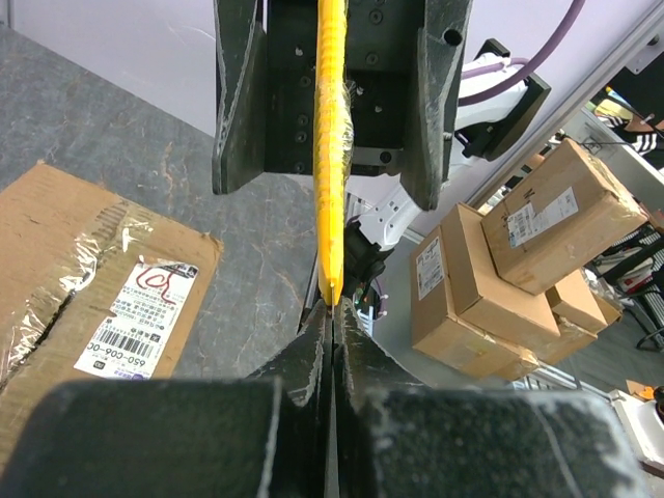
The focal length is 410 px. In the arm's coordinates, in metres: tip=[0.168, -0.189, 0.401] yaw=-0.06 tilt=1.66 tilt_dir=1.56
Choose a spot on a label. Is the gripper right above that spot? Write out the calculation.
Label: at (126, 347)
Going straight down, the gripper lands at: (198, 470)
Gap right in the picture ≈ -0.076 m
Gap up in the picture ≈ 0.075 m
Picture right, in the arm's axes = (cos(yaw), sin(yaw)) = (cos(-0.06), sin(-0.06)) = (0.998, -0.060)
Picture up, in the arm's axes = (-sin(yaw), cos(yaw)) = (0.060, 0.998)
Move = gap right × picture right + gap up × picture up = -0.076 × (0.998, -0.060) + 0.075 × (0.060, 0.998) = (-0.071, 0.079) m
New position = tip + move = (0.168, -0.189) + (-0.071, 0.079) = (0.097, -0.110) m
Length of the move = √((-0.071)² + 0.079²) = 0.106 m
Lined up (within 0.02 m)? 0.106 ≥ 0.02, so no
